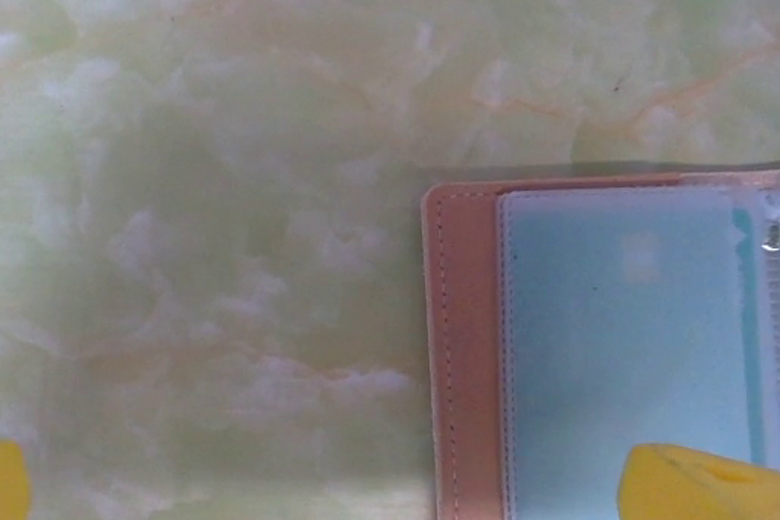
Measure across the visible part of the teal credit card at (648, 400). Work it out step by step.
Actual size ≈ 5.6 cm
Edges: (505, 404), (759, 397)
Size in pixels = √((759 - 505)² + (404 - 397)²) = 254 px
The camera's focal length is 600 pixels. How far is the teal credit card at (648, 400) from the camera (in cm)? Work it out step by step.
Distance = focal length × actual size / size in pixels = 600 × 5.6 / 254 = 13.2 cm
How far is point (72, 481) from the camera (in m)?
0.137
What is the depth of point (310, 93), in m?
0.142
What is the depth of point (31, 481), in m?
0.137
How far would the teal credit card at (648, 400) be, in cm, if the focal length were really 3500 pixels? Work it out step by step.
Distance = focal length × actual size / size in pixels = 3500 × 5.6 / 254 = 77.2 cm
